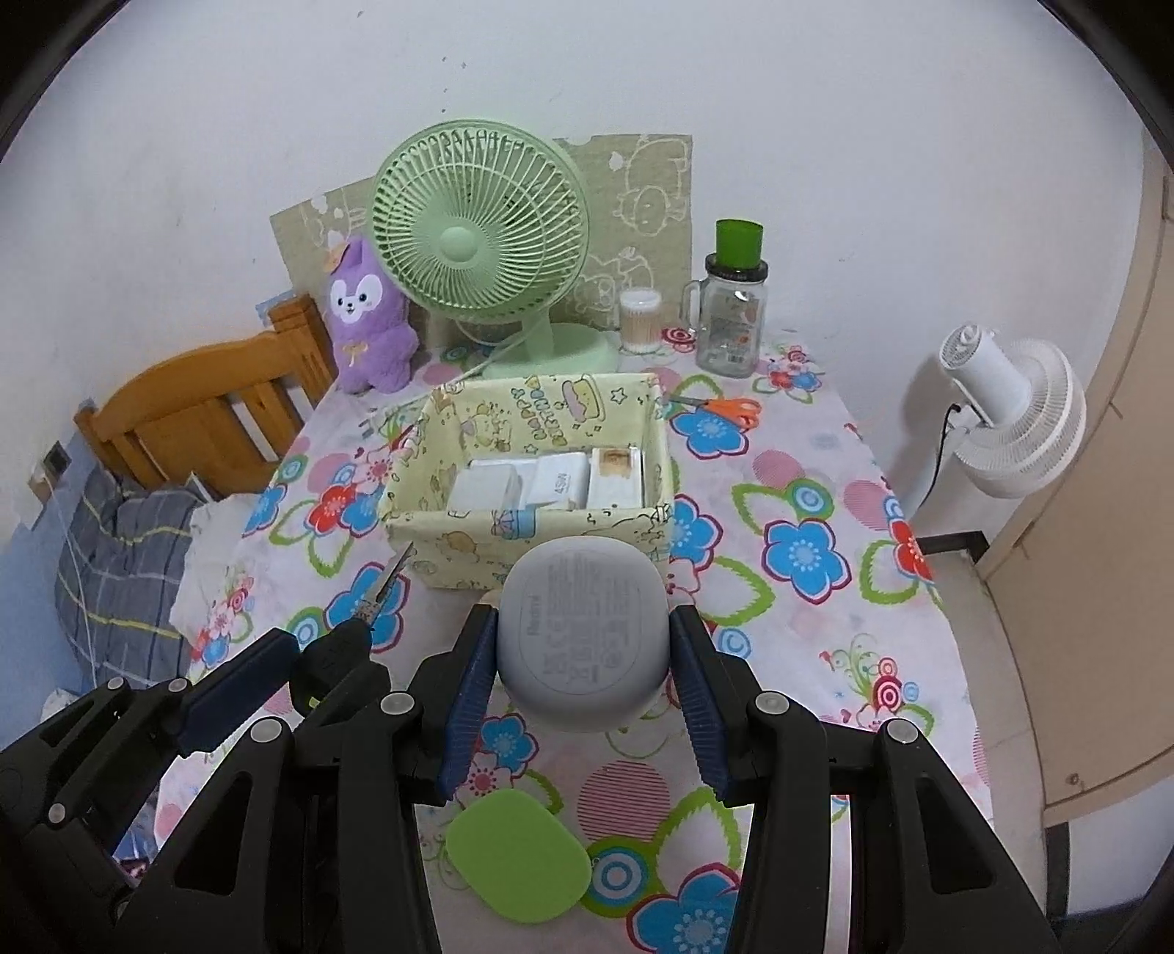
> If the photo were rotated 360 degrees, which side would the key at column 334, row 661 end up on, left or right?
left
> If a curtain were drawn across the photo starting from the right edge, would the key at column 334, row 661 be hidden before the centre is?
no
